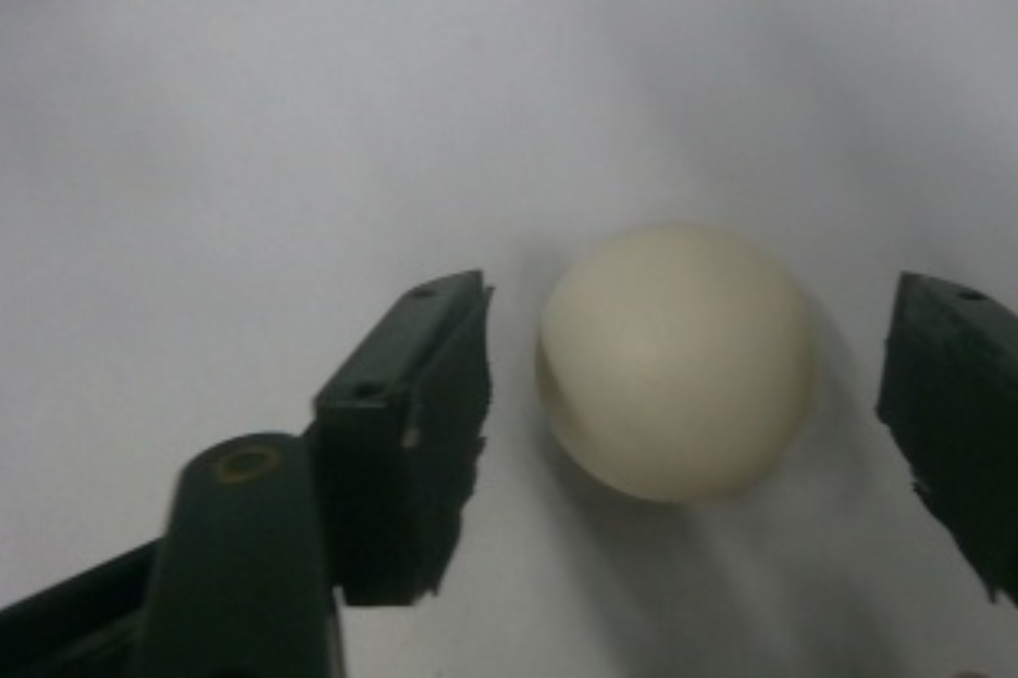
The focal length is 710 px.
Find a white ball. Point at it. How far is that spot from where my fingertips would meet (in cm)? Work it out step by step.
Where the fingertips would meet: pixel (671, 327), depth ≈ 11.2 cm
White ball: pixel (677, 327), depth ≈ 8.8 cm
Forward = object depth - fingertip depth = 8.8 - 11.2 = -2.4 cm
Right of the fingertips ≈ -0.1 cm
Down from the fingertips ≈ -0.1 cm
Distance = √(forward² + right² + down²) = √((-2.4)² + (-0.1)² + (-0.1)²) = 2.4 cm
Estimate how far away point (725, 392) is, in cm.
8.7
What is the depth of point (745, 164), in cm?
13.1
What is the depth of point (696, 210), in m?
0.13
